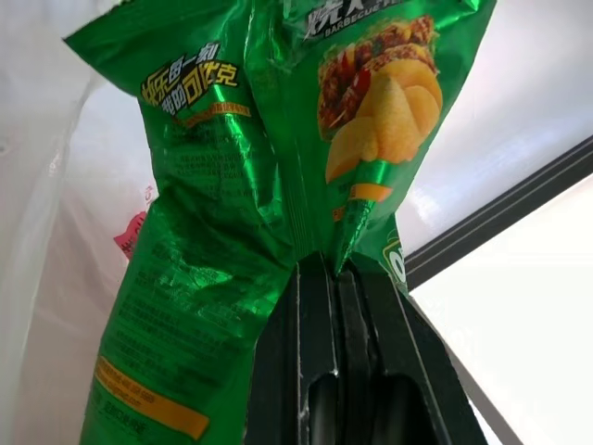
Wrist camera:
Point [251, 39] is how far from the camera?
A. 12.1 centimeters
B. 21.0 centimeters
A. 12.1 centimeters
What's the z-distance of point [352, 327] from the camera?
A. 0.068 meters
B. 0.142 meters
A. 0.068 meters
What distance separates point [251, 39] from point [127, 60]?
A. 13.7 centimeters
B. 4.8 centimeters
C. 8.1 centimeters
B. 4.8 centimeters
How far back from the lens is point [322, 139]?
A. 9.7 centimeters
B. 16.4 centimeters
A. 9.7 centimeters
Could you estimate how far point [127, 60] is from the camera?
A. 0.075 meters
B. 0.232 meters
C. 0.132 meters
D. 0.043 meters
C. 0.132 meters
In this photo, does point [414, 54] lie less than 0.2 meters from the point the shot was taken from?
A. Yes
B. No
A. Yes
